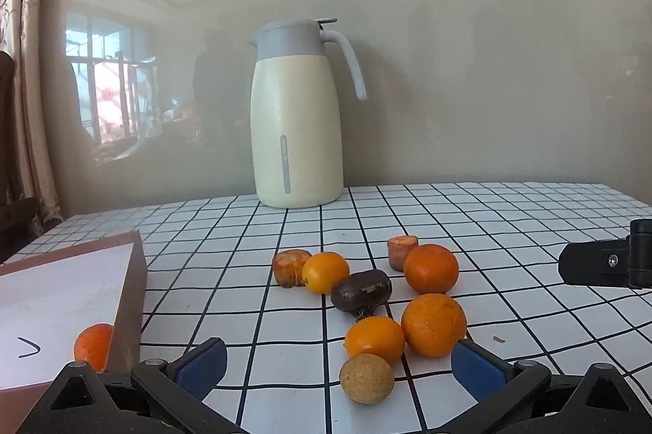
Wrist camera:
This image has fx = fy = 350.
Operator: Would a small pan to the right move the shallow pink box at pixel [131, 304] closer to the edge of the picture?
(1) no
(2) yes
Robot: 2
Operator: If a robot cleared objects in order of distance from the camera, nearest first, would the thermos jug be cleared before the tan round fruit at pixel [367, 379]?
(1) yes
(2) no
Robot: 2
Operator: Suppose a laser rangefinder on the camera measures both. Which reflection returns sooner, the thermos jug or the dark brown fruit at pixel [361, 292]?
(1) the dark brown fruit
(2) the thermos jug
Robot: 1
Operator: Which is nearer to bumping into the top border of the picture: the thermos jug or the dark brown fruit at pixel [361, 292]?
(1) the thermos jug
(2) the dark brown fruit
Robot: 1
